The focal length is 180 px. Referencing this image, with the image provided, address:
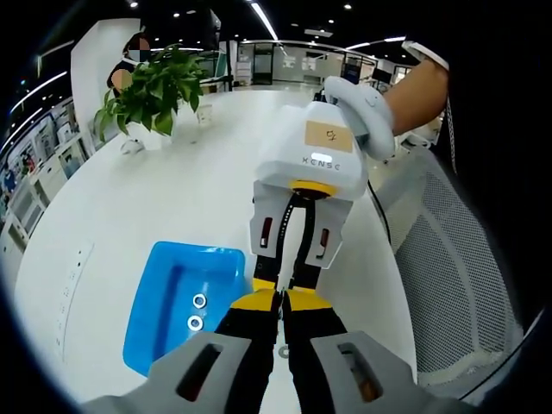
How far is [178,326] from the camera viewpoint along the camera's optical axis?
6.34 inches

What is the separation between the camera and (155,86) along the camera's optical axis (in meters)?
0.30

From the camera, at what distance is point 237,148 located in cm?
48.3

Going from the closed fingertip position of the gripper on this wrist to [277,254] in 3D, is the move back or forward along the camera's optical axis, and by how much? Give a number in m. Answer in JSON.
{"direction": "forward", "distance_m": 0.044}

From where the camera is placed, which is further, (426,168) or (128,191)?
(128,191)

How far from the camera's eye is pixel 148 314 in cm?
14.0

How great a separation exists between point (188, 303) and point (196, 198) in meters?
0.20

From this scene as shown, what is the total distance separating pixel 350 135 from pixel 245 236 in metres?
0.23

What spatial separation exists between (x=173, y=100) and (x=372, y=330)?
667mm

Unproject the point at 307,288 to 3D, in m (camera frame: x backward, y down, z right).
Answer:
(-0.154, 0.075, 0.025)

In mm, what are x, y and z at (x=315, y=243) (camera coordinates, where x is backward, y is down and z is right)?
(-158, 32, 31)

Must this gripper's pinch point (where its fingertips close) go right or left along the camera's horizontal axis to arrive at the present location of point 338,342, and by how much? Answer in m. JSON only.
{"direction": "right", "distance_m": 0.017}

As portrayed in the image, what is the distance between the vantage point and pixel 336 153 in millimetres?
87

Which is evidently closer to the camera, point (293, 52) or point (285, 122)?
point (285, 122)

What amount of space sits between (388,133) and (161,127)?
53.1 centimetres

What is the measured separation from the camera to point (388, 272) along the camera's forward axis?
0.23 meters

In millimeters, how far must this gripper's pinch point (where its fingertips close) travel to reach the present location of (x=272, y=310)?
29

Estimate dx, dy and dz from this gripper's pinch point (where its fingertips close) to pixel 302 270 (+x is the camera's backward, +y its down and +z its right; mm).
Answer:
(-41, -1, 17)

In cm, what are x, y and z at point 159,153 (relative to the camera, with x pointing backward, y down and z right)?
(-46.8, -16.9, -38.4)

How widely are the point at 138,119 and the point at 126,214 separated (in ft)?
0.81

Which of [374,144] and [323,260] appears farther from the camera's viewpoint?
[323,260]

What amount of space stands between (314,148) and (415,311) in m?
0.31

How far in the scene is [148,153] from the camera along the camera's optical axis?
0.47m

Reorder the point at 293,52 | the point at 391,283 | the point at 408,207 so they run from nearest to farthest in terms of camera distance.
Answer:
the point at 391,283 → the point at 408,207 → the point at 293,52

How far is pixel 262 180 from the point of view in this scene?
11.2 cm

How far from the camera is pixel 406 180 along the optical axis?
0.951 ft

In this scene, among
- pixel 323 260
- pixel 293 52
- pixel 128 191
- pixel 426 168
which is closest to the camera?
pixel 323 260
